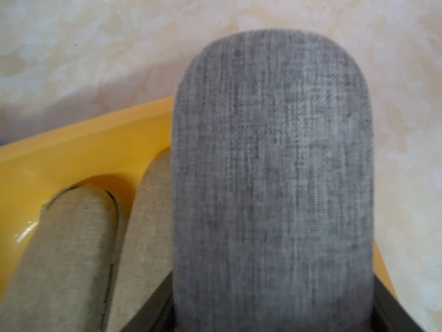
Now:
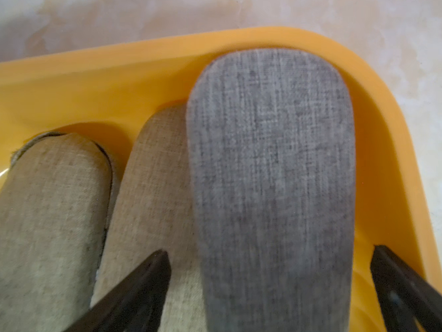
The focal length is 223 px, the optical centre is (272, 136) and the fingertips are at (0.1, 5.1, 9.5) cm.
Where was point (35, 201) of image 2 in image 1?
[56, 242]
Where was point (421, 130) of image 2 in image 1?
[415, 182]
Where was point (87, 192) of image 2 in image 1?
[97, 230]
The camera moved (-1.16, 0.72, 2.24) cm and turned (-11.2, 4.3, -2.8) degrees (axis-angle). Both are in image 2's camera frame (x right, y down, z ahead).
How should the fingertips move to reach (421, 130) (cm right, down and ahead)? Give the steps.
Same point in image 1: (415, 182)
Lens distortion: small
Without the rotation = (415, 182) rotated by (11.2, -4.3, 2.8) degrees = (388, 143)
Shift in x = 388 - 421 = -33 px
Pixels from centre = 388 - 272 = 116 px
Depth = (focal length * move right - pixels from centre * move ahead) / shift = (223 * (-1.16) - 116 * 2.24) / (-33) = (-258.68 - 259.84) / (-33) = -518.52 / (-33) = 15.7 cm
Right of the camera = (x - centre x) * depth / focal length = (421 - 272) * 15.7 / 223 = 10.5 cm
Down from the camera = (y - centre y) * depth / focal length = (130 - 136) * 15.7 / 223 = -0.4 cm
From the fingertips = (right, down, depth) - fingertips = (10.5, -0.4, 15.7) - (0.1, 5.1, 9.5) = (10.4, -5.5, 6.2) cm
Would the fingertips close on that exact spot? no
